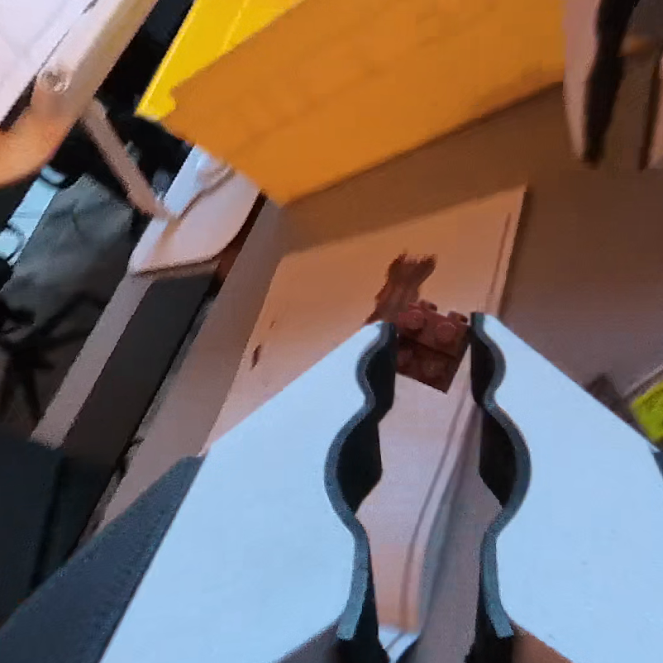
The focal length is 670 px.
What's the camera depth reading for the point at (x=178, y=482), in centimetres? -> 9.4
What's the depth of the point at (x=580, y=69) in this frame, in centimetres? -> 18.4
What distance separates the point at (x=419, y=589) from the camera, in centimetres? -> 22.1
